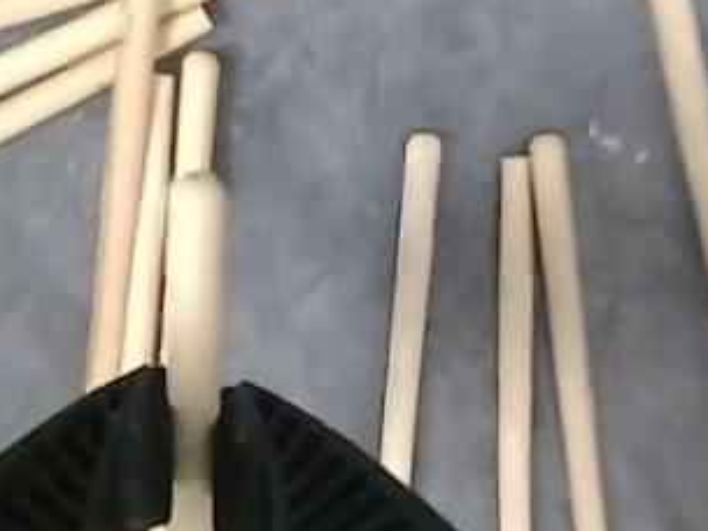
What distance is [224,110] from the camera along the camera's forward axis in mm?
170

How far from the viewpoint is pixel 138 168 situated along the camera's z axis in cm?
16.7

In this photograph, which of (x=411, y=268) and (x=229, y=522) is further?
(x=411, y=268)

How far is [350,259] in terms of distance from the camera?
0.593 feet

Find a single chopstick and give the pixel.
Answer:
(189,264)

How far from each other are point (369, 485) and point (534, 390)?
0.09 metres

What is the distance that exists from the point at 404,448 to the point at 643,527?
0.05 m

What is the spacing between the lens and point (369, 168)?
0.18m

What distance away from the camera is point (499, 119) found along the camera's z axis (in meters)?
0.18

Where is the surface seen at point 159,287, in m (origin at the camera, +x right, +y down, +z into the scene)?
(-0.033, 0.004, 0.176)

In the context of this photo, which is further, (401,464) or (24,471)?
(401,464)

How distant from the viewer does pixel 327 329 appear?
184 millimetres

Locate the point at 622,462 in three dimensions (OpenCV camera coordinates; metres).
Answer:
(0.049, 0.036, 0.199)

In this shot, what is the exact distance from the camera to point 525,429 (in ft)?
0.63

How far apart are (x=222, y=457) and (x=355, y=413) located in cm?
6.9

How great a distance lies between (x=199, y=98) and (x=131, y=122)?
11 mm

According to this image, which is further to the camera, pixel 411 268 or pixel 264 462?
pixel 411 268

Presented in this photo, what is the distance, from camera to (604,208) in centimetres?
18.3
